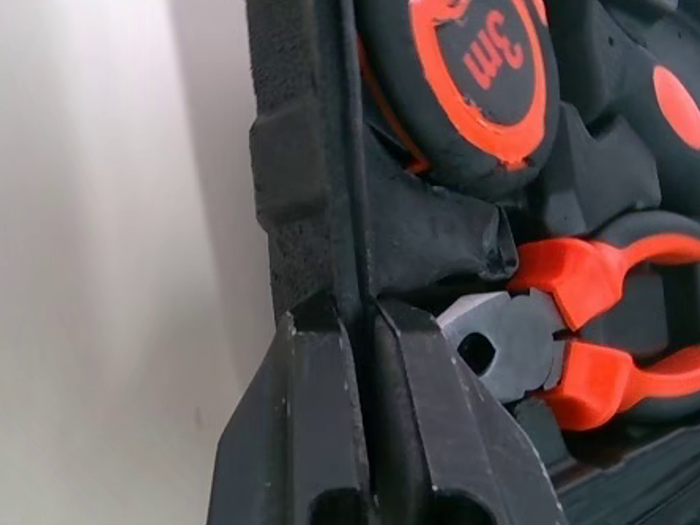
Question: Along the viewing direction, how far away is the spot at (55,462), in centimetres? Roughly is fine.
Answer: About 10 centimetres.

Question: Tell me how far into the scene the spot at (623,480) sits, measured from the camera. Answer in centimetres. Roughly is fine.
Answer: About 14 centimetres.

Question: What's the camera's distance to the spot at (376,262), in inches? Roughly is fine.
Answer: About 4 inches.

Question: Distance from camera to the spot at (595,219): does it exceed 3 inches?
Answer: Yes.

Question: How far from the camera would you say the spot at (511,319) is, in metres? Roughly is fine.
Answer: About 0.12 metres.

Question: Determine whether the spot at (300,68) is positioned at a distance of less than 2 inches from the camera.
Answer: No.

